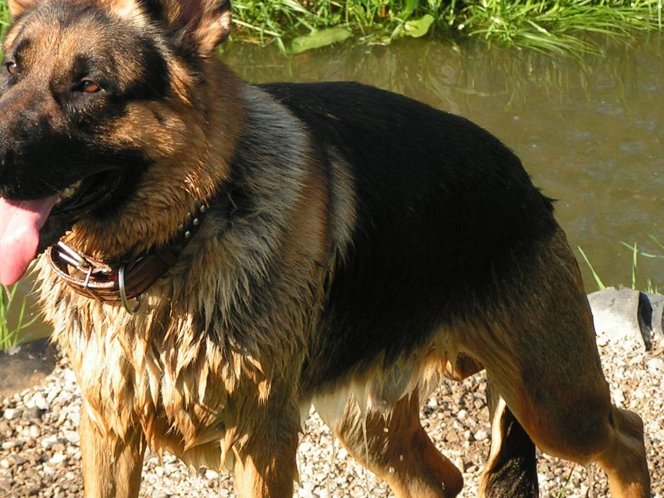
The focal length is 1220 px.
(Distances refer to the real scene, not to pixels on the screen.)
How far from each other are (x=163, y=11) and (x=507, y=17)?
537 centimetres

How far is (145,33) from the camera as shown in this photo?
114 inches

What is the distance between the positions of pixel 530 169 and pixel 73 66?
13.9ft

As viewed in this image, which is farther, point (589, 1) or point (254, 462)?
point (589, 1)

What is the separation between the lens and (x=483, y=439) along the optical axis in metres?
4.68

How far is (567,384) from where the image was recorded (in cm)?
365

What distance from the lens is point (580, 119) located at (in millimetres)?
7228

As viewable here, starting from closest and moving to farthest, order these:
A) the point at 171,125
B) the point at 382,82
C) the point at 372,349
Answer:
the point at 171,125, the point at 372,349, the point at 382,82

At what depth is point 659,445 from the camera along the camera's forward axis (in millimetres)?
4648

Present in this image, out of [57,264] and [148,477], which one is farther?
[148,477]

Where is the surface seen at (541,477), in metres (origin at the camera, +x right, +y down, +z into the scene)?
(0.76, 0.83, 4.49)

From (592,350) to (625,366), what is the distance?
4.39 feet

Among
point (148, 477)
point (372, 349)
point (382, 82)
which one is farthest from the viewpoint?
point (382, 82)

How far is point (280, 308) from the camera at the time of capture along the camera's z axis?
2.98 metres

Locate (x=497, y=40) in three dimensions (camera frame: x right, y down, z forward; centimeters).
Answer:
(106, -135, 797)

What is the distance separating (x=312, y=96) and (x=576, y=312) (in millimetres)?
1021

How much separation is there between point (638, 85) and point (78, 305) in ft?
17.7

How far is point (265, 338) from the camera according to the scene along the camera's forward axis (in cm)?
296

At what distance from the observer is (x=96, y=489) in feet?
10.2

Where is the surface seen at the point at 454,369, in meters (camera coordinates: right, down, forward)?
(0.38, 0.37, 3.81)

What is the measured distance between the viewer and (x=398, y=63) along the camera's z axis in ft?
25.5

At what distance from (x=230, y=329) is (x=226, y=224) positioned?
0.25 m

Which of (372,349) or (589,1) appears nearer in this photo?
(372,349)
